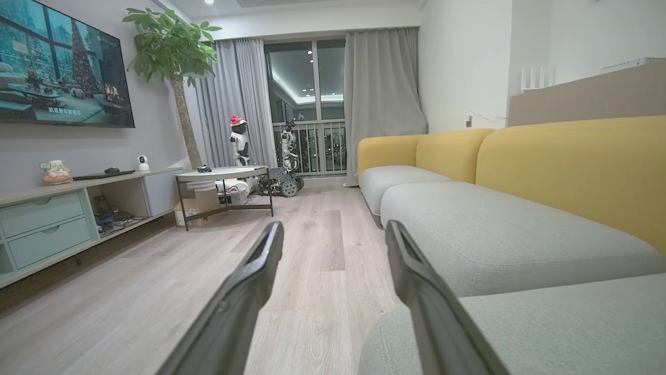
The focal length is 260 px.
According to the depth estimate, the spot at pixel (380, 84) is 3.3 meters from the camera.
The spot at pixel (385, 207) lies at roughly 1.5 meters from the camera.
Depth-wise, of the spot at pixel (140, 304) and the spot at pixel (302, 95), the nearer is the spot at pixel (140, 304).
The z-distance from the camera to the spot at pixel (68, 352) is 0.9 meters.
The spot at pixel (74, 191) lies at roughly 1.4 meters from the camera.
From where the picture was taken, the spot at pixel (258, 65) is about 3.4 meters away.
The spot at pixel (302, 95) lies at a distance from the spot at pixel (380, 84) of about 1.1 meters.
